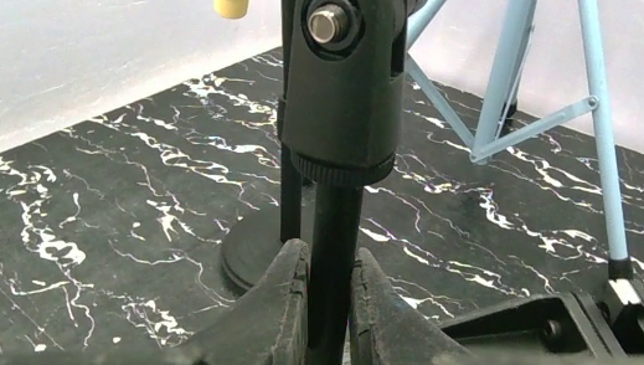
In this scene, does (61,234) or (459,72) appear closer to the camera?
(61,234)

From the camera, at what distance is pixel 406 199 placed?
1.740 feet

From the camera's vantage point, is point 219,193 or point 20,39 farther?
point 20,39

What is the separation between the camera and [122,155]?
563 mm

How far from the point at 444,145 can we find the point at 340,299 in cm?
52.6

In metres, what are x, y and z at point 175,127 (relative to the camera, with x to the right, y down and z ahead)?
(-0.167, -0.063, 0.619)

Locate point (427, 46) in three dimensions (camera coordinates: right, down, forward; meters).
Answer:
(0.161, -0.206, 0.815)

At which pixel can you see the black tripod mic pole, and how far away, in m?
(328, 261), 0.113 m

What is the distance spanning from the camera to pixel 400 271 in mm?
443

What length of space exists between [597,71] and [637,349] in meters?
0.31

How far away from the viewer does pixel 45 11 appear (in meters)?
0.57

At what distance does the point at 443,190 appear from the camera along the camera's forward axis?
54.5cm

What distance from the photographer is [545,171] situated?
0.59 m

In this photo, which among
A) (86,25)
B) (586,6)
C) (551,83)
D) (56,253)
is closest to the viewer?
(586,6)

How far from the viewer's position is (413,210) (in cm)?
51.5

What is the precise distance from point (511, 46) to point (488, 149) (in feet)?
0.33

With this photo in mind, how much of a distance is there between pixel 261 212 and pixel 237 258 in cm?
5.9

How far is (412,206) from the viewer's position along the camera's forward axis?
1.707 feet
